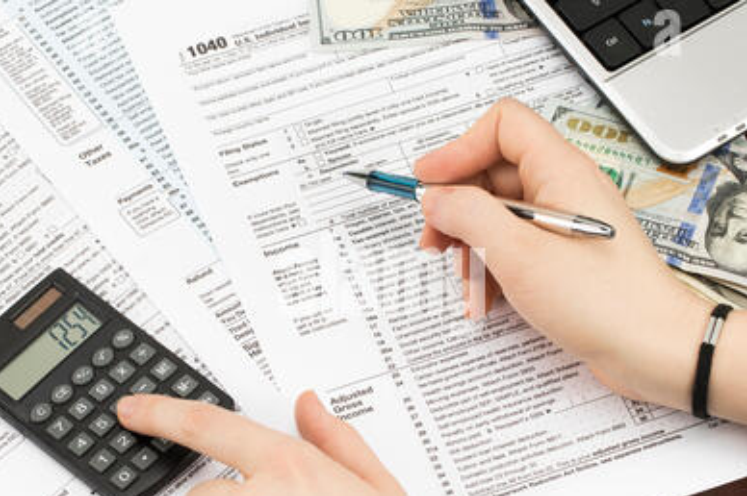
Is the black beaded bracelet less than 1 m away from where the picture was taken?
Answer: yes
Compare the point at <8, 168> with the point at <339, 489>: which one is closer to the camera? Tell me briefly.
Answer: It's the point at <339, 489>.
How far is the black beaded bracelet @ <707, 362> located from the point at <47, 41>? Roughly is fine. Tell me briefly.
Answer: It's about 0.37 m.
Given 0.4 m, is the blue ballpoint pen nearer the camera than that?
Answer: no
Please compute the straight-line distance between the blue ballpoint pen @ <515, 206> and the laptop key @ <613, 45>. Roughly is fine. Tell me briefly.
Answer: That's roughly 0.12 m.
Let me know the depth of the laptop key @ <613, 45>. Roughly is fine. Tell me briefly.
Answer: Estimated at 0.71 m.
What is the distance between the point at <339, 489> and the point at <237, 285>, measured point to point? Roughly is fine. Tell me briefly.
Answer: Somewhere around 0.14 m.
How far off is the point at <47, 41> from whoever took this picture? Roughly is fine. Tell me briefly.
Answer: Depth: 0.73 m.
